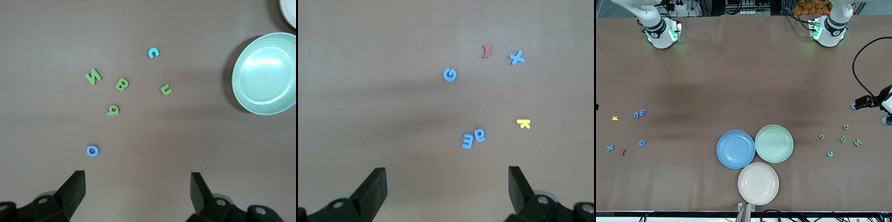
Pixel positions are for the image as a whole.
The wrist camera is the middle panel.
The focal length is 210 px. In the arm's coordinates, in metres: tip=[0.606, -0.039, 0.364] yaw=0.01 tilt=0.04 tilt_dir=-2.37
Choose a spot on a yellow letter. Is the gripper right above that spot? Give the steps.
Yellow letter: pixel (523, 122)
Spot straight below the gripper: (460, 97)
Gap right in the picture ≈ 0.161 m
Gap up in the picture ≈ -0.066 m
Picture right, in the arm's axes = (cos(yaw), sin(yaw)) = (cos(0.01), sin(0.01)) = (1.000, 0.010)
Picture up, in the arm's axes = (-sin(yaw), cos(yaw)) = (-0.010, 1.000)
Move = gap right * picture right + gap up * picture up = 0.161 * (1.000, 0.010) + (-0.066) * (-0.010, 1.000) = (0.162, -0.064) m
Target = tip + move = (0.606, -0.039) + (0.162, -0.064) = (0.768, -0.103) m
Distance to move = sqrt(0.162^2 + (-0.064)^2) = 0.174 m
Lined up (within 0.02 m)? 0.174 >= 0.02, so no
